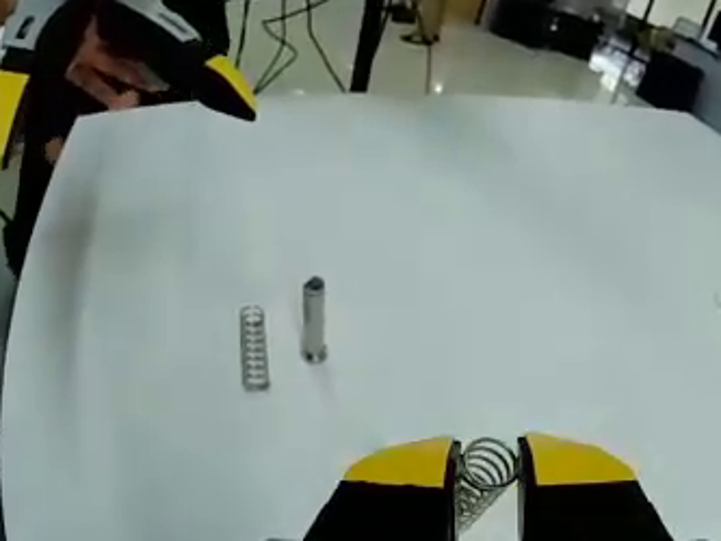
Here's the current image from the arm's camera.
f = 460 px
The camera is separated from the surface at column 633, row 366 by 27.7cm.
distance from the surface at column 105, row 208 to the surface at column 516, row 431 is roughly 35.5cm
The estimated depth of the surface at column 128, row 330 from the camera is 26.6cm.
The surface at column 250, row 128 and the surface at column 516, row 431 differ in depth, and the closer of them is the surface at column 516, row 431.
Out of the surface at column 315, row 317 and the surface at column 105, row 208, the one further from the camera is the surface at column 105, row 208.
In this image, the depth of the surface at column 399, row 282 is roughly 32.3cm.
